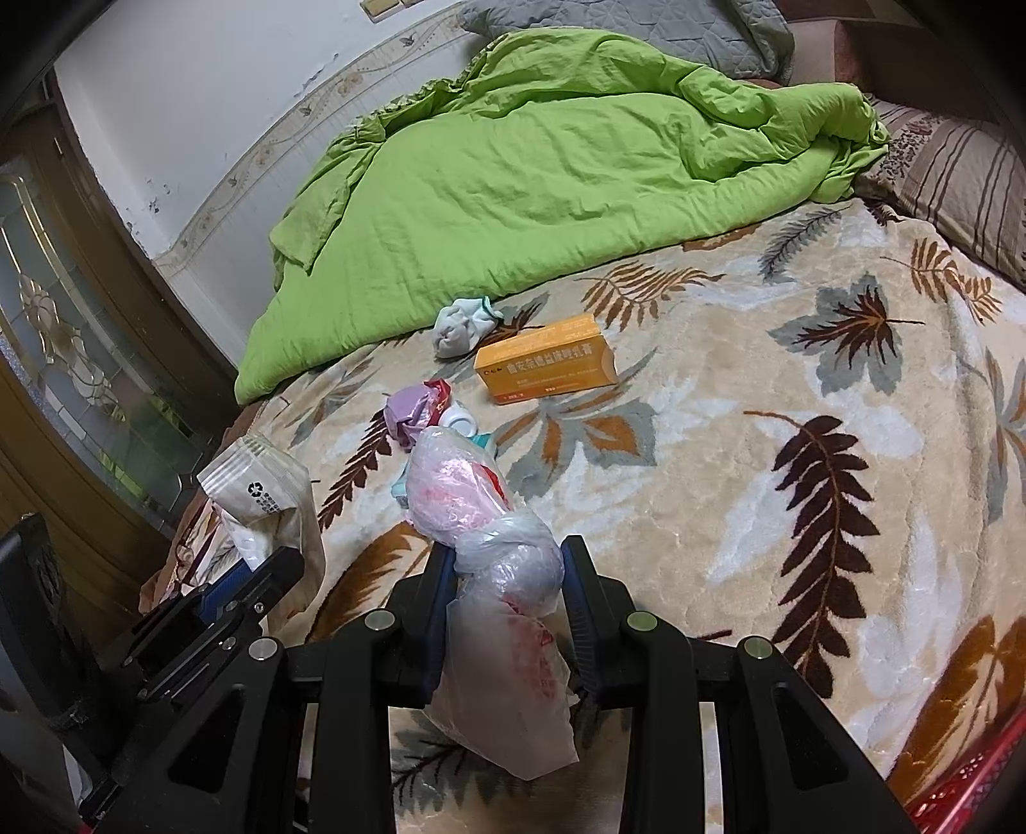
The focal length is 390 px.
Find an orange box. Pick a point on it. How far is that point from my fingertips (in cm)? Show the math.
Where the fingertips would meet: pixel (509, 551), depth ≈ 12.9 cm
Orange box: pixel (561, 357), depth ≈ 28.4 cm
Ahead = object depth − fingertip depth = 28.4 − 12.9 = 15.5 cm
Right of the fingertips ≈ 3.9 cm
Down from the fingertips ≈ -10.0 cm
Straight-line distance = √(ahead² + right² + down²) = √(15.5² + 3.9² + (-10.0)²) = 18.9 cm
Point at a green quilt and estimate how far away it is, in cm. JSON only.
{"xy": [575, 149], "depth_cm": 46.2}
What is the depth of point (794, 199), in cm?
33.7
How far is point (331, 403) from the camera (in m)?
0.501
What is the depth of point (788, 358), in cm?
22.1
